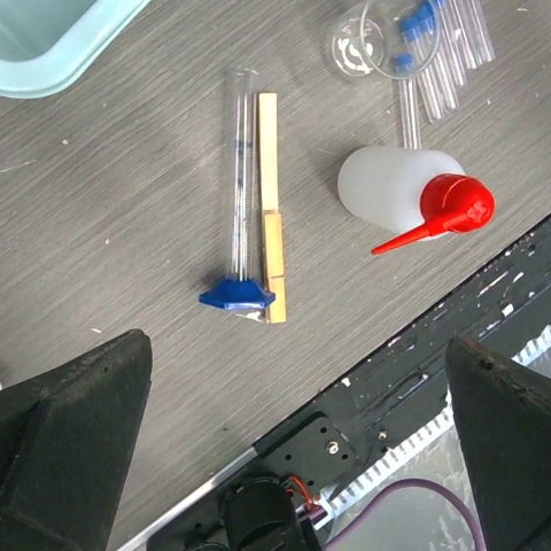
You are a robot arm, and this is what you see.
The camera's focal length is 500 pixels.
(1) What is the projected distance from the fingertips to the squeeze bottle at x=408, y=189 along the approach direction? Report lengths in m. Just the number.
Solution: 0.156
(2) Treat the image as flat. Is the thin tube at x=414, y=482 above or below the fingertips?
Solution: below
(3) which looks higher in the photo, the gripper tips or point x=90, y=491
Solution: the gripper tips
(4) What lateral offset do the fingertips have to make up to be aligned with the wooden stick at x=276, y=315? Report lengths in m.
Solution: left by 0.021
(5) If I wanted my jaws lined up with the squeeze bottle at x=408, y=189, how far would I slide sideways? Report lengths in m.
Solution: right by 0.066
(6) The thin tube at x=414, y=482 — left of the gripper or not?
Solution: no
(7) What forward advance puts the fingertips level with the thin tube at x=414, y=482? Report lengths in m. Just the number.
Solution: 0.061
